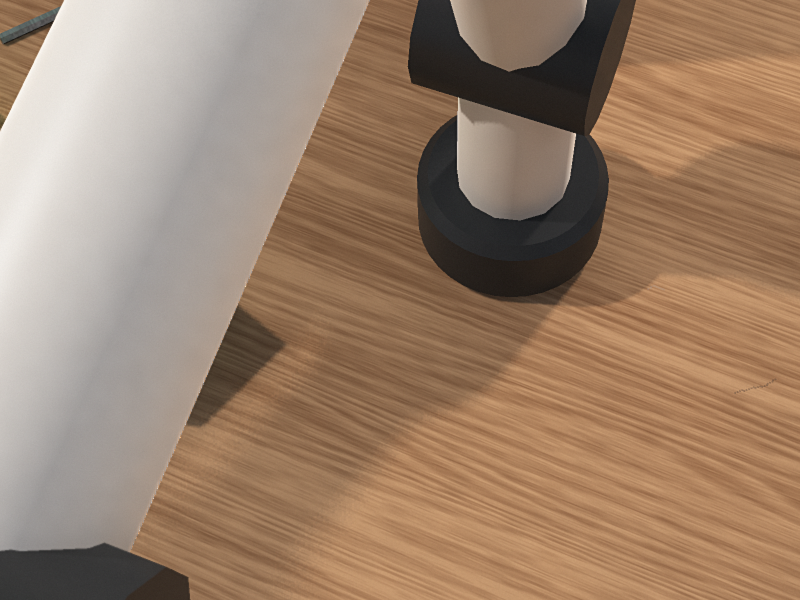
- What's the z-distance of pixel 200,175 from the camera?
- around 7.9 inches
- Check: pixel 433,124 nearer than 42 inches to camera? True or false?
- true
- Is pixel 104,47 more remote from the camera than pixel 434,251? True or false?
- false
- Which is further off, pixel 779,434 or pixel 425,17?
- pixel 779,434
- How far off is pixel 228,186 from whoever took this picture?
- around 8.1 inches
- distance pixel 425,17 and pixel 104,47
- around 10.2 inches
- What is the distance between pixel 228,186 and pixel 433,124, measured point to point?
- around 15.6 inches
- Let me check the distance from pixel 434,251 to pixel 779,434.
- around 5.6 inches
